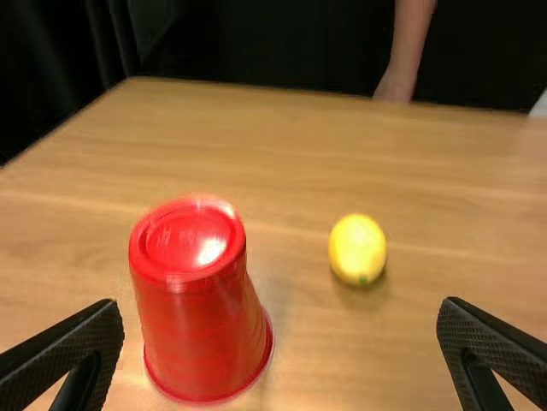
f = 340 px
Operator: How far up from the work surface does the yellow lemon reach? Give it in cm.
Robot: I'd say 4.7cm.
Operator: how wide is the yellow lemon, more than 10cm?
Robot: no
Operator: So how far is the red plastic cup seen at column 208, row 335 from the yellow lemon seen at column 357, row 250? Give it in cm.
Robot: Looks like 13.7cm.
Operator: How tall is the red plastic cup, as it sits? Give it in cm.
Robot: I'd say 11.2cm.
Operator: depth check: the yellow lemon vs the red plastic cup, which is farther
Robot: Farther: the yellow lemon
